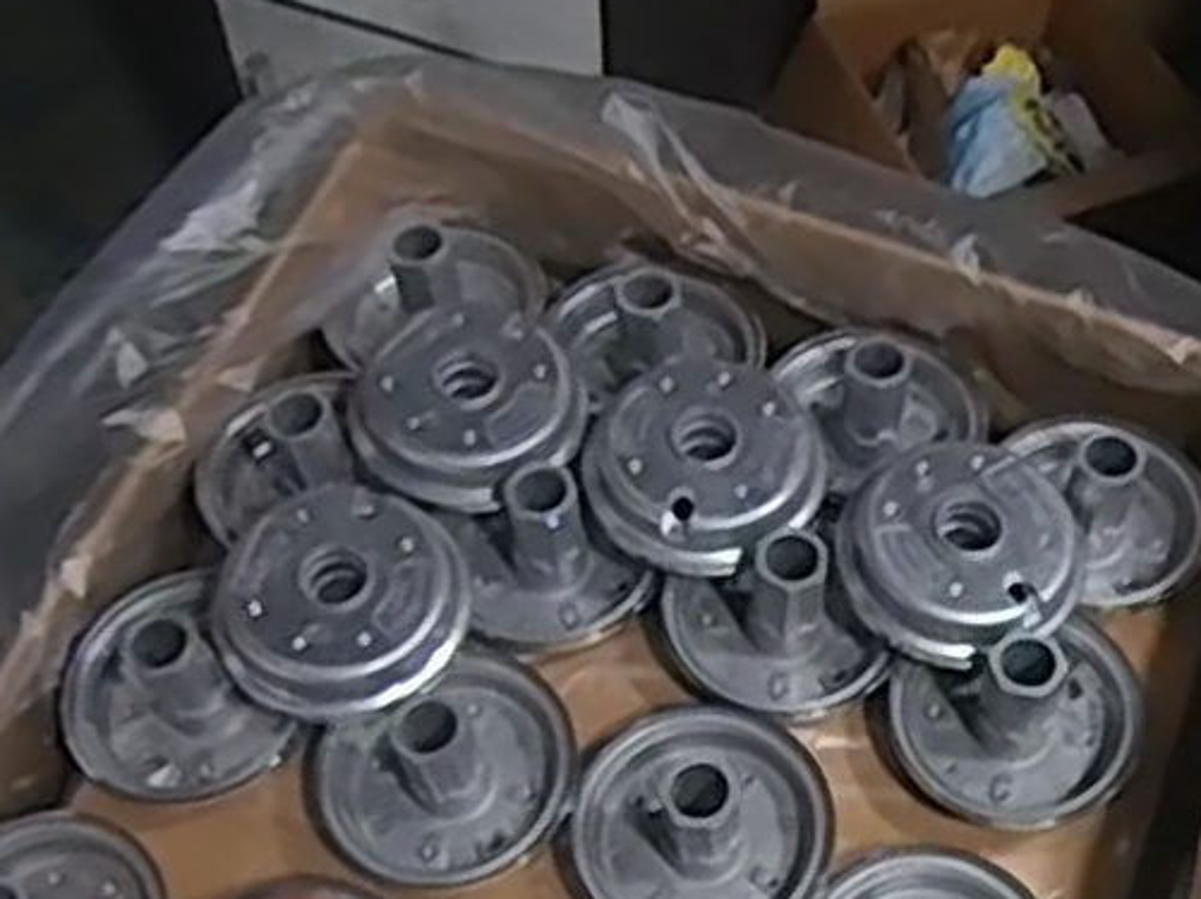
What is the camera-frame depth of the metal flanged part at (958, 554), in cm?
65.1
